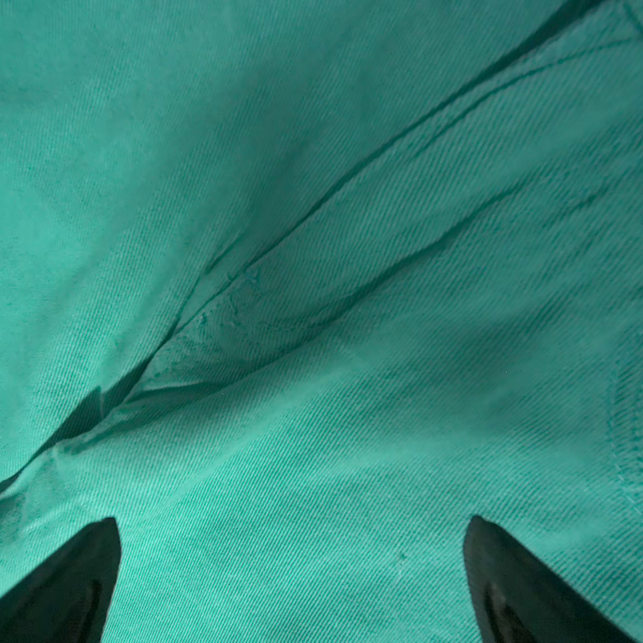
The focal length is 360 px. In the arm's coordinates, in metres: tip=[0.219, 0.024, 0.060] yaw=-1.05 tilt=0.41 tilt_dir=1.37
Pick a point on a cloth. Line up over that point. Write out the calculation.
Cloth: at (368, 251)
Spot straight below the gripper: (327, 444)
Gap right in the picture: about 0.013 m
Gap up in the picture: about 0.069 m
Picture right, in the arm's axes = (cos(yaw), sin(yaw)) = (cos(-1.05), sin(-1.05)) = (0.498, -0.867)
Picture up, in the arm's axes = (-sin(yaw), cos(yaw)) = (0.867, 0.498)
Move = gap right * picture right + gap up * picture up = 0.013 * (0.498, -0.867) + 0.069 * (0.867, 0.498) = (0.066, 0.023) m
Target = tip + move = (0.219, 0.024) + (0.066, 0.023) = (0.285, 0.047) m
Length of the move = sqrt(0.066^2 + 0.023^2) = 0.070 m
Already lined up (within 0.02 m)? 0.070 >= 0.02, so no
